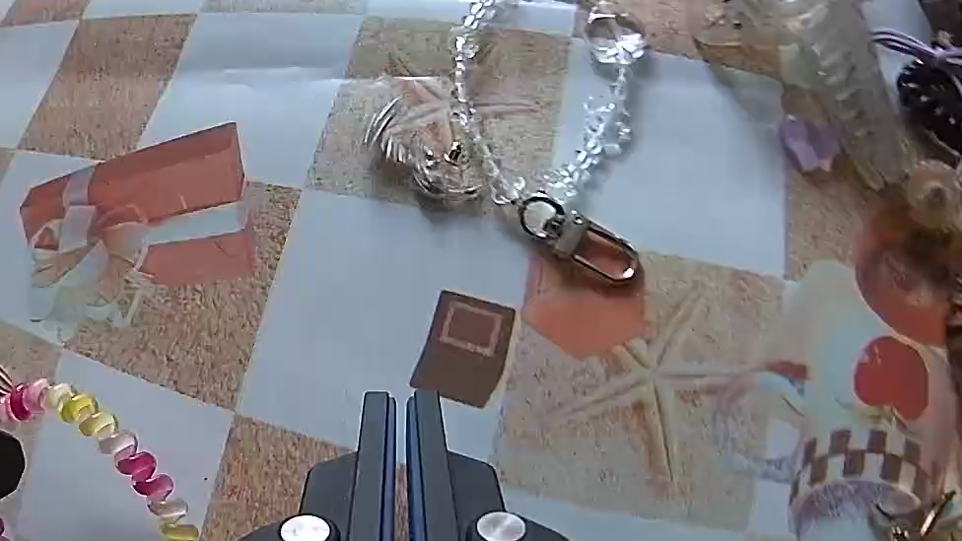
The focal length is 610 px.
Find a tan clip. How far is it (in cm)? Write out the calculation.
Position in the image: (566, 233)
Endpoints: (519, 205), (638, 275)
Span in the image = √((638 - 519)² + (275 - 205)²) = 138 px
True span ≈ 3.4 cm
Distance = focal length · true span / span in the image = 610 · 3.4 / 138 = 15.0 cm
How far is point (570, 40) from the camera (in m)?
0.164
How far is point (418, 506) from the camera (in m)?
0.083
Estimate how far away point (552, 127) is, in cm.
15.7
